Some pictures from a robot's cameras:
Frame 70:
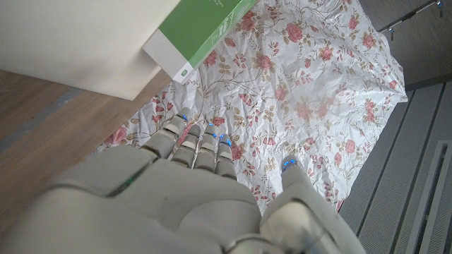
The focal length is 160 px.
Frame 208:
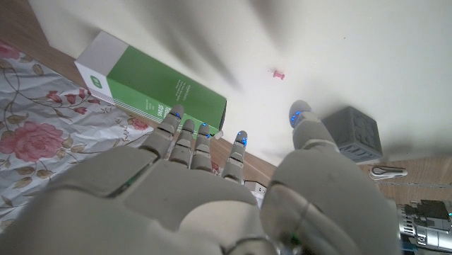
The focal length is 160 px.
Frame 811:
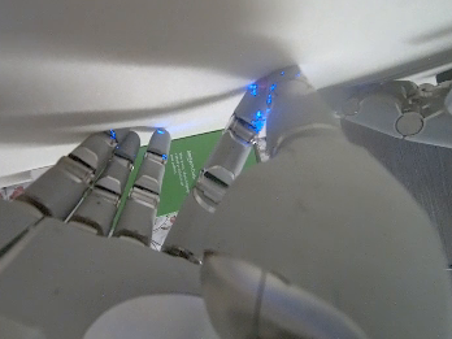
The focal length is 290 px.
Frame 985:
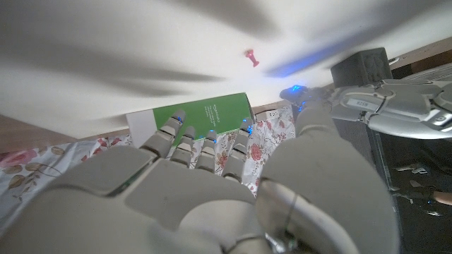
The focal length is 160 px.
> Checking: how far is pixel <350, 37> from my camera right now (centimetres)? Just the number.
18.6
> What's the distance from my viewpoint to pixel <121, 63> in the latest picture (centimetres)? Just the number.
12.3
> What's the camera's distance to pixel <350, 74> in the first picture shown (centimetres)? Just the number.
75.2
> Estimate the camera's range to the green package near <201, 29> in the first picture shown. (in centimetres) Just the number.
23.6
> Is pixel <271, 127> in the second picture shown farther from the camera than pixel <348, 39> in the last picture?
Yes
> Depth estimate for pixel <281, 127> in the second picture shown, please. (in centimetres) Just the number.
31.2
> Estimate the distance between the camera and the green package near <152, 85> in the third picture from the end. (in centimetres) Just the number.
22.6
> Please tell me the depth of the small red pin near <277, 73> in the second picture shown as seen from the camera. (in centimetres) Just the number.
20.5
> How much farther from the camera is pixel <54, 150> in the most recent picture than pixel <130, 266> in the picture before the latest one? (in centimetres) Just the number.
30.0
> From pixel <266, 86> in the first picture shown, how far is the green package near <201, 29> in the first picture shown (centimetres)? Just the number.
41.3
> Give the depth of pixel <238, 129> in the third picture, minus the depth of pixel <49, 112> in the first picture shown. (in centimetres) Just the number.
-6.6
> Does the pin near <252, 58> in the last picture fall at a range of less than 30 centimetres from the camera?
Yes
